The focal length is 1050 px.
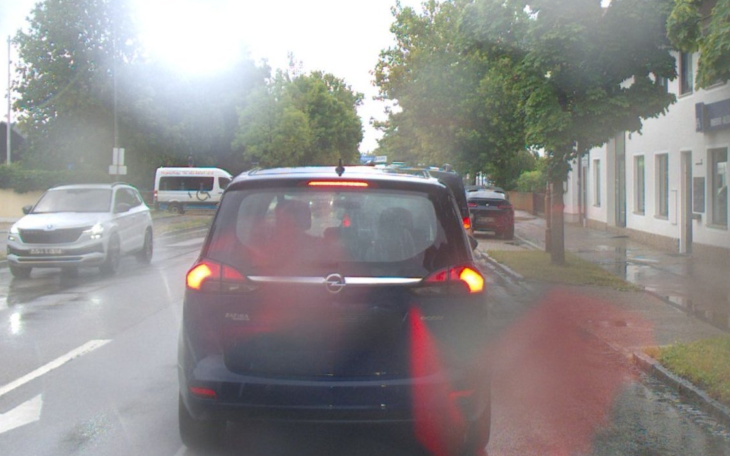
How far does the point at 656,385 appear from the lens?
8.41 metres

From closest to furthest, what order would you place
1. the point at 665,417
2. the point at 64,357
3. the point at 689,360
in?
the point at 665,417
the point at 689,360
the point at 64,357

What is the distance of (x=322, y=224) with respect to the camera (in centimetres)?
554

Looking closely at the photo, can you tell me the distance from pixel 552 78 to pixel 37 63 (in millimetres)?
31236

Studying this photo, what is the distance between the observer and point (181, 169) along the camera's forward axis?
59629 mm

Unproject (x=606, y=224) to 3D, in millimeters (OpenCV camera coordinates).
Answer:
(8290, -106, 35683)

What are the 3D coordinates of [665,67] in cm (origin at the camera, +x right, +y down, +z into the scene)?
(554, -282, 1897)

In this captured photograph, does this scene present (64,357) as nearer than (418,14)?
Yes

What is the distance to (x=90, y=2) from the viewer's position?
47171 mm

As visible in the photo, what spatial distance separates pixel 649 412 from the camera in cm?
729

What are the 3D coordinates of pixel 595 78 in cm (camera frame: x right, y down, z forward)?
(418, -259, 1883)

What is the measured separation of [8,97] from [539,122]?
29.2m

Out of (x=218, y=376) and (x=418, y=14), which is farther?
(x=418, y=14)

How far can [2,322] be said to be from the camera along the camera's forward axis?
41.3 feet

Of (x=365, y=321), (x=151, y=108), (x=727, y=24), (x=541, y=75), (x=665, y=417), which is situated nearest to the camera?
(x=365, y=321)

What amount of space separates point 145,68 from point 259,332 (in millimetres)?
43208

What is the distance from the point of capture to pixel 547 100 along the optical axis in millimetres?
18719

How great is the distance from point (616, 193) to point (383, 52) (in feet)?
59.1

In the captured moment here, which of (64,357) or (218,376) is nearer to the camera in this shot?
(218,376)

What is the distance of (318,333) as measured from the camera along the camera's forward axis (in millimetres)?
5281

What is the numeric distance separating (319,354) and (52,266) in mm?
14820

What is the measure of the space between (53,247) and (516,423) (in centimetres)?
1504

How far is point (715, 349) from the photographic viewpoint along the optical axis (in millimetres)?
9509
